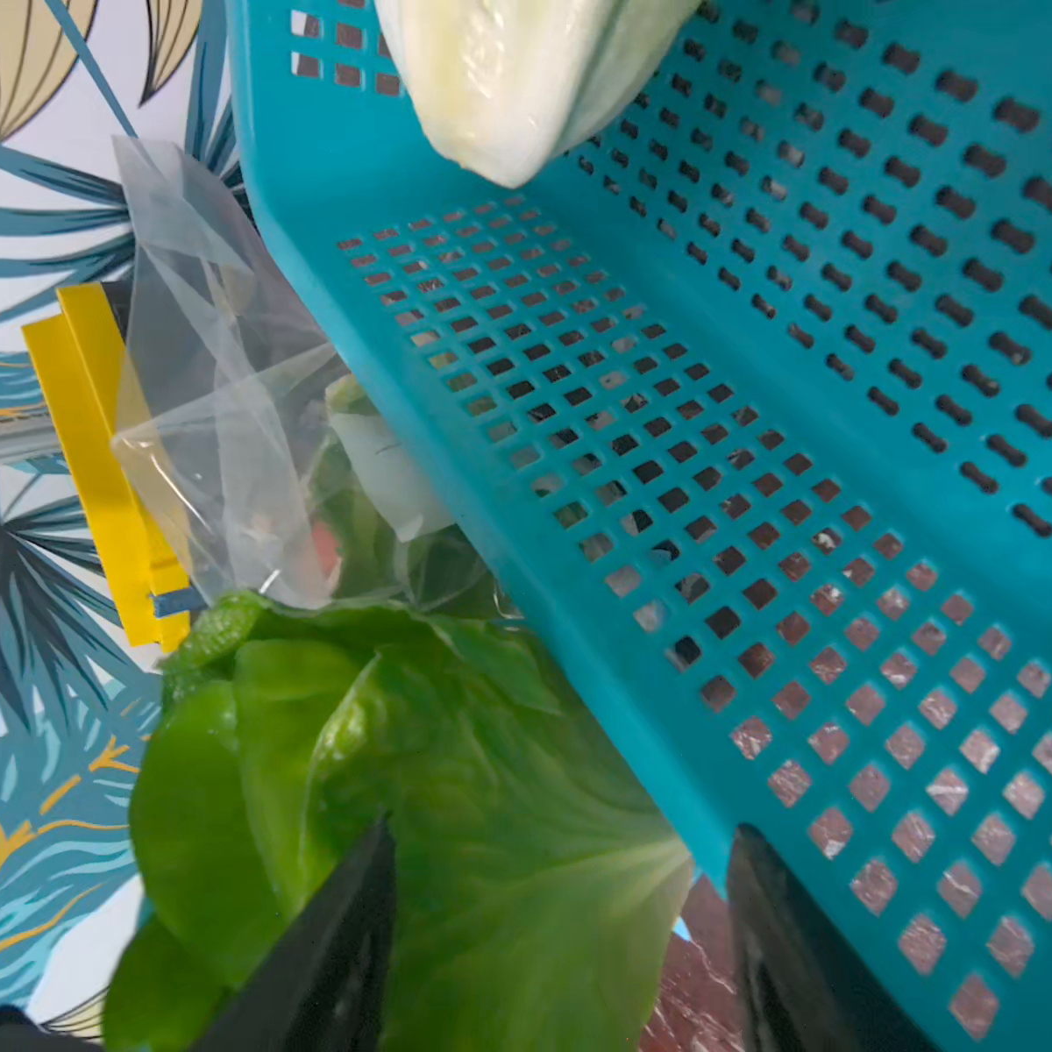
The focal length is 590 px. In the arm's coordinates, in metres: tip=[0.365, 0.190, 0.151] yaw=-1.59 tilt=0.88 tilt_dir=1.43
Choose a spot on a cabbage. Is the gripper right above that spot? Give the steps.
Cabbage: pixel (520, 74)
Spot straight below the gripper: (743, 715)
Offset right in the picture ≈ -0.092 m
Offset up in the picture ≈ 0.126 m
Picture right, in the arm's axes = (cos(yaw), sin(yaw)) = (cos(-1.59), sin(-1.59)) = (-0.019, -1.000)
Picture up, in the arm's axes = (-sin(yaw), cos(yaw)) = (1.000, -0.019)
Move = offset right * picture right + offset up * picture up = -0.092 * (-0.019, -1.000) + 0.126 * (1.000, -0.019) = (0.128, 0.090) m
Goal = tip + move = (0.365, 0.190) + (0.128, 0.090) = (0.493, 0.280) m
Distance to move = sqrt(0.128^2 + 0.090^2) = 0.156 m
Lined up (within 0.02 m)? 0.156 >= 0.02, so no
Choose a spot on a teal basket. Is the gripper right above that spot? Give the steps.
Teal basket: pixel (899, 403)
Spot straight below the gripper: (743, 715)
Offset right in the picture ≈ -0.012 m, after correcting for the viewing angle (in raw pixels, the point is right of the landing spot)
Offset up in the picture ≈ 0.051 m
Picture right, in the arm's axes = (cos(yaw), sin(yaw)) = (cos(-1.59), sin(-1.59)) = (-0.019, -1.000)
Picture up, in the arm's axes = (-sin(yaw), cos(yaw)) = (1.000, -0.019)
Move = offset right * picture right + offset up * picture up = -0.012 * (-0.019, -1.000) + 0.051 * (1.000, -0.019) = (0.051, 0.011) m
Goal = tip + move = (0.365, 0.190) + (0.051, 0.011) = (0.416, 0.201) m
Distance to move = sqrt(0.051^2 + 0.011^2) = 0.052 m
Lined up (within 0.02 m)? 0.052 >= 0.02, so no
